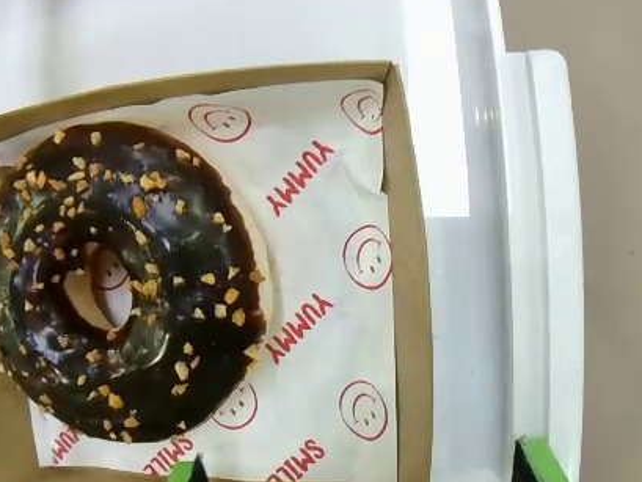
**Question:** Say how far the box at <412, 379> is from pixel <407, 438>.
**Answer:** 0.018 m

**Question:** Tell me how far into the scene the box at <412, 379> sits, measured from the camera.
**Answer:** 0.152 m

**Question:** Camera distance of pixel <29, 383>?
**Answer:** 0.151 m

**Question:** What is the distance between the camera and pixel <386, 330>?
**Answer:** 0.160 m

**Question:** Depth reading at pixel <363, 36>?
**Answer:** 0.159 m

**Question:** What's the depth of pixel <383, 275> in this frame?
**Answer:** 0.159 m

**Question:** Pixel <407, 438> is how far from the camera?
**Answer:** 0.153 m

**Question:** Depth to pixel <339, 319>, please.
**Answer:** 0.163 m

